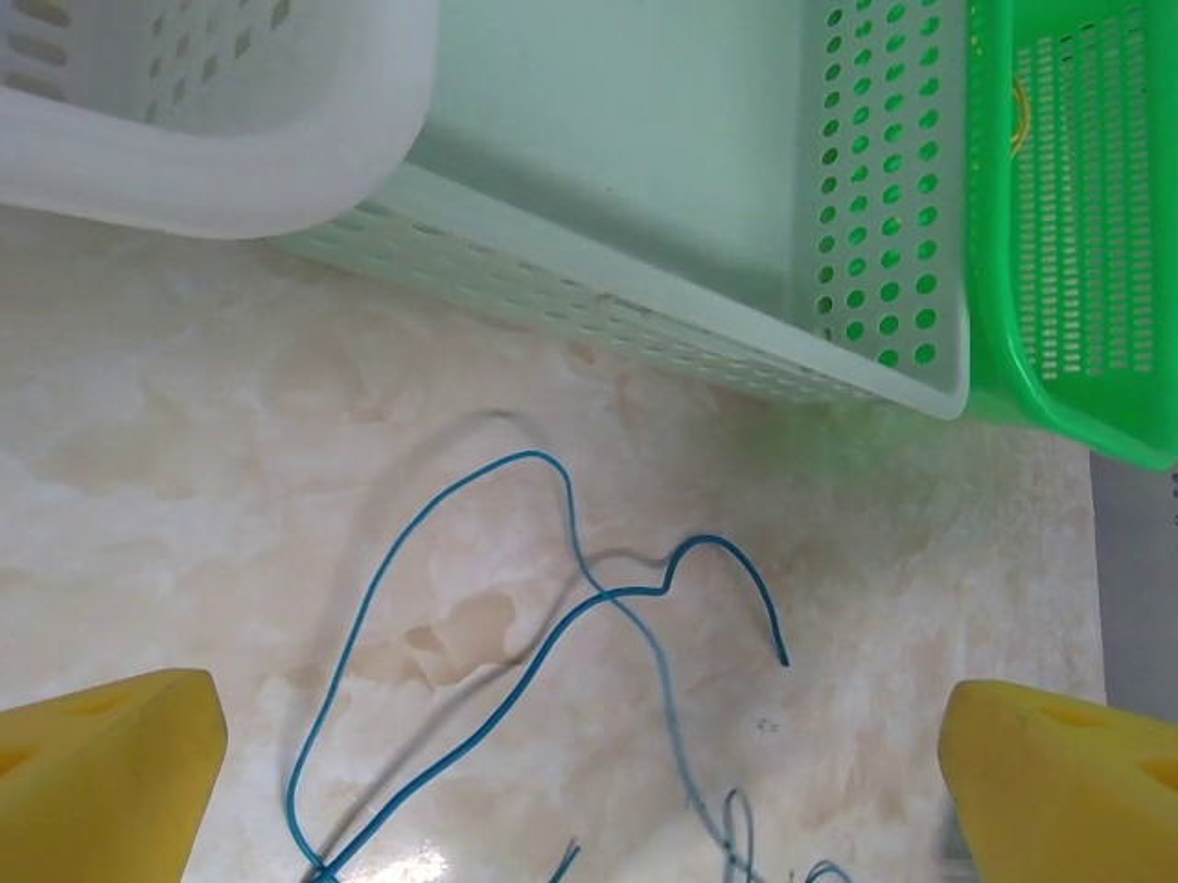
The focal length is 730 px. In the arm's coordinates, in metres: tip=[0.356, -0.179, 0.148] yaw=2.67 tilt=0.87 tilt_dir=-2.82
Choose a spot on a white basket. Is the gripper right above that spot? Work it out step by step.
White basket: at (203, 118)
Going straight down, the gripper lands at: (267, 619)
Gap right in the picture ≈ -0.034 m
Gap up in the picture ≈ 0.110 m
Picture right, in the arm's axes = (cos(yaw), sin(yaw)) = (cos(2.67), sin(2.67)) = (-0.891, 0.454)
Picture up, in the arm's axes = (-sin(yaw), cos(yaw)) = (-0.454, -0.891)
Move = gap right × picture right + gap up × picture up = -0.034 × (-0.891, 0.454) + 0.110 × (-0.454, -0.891) = (-0.020, -0.113) m
New position = tip + move = (0.356, -0.179) + (-0.020, -0.113) = (0.336, -0.292) m
Length of the move = √((-0.020)² + (-0.113)²) = 0.115 m
Lined up (within 0.02 m)? 0.115 ≥ 0.02, so no
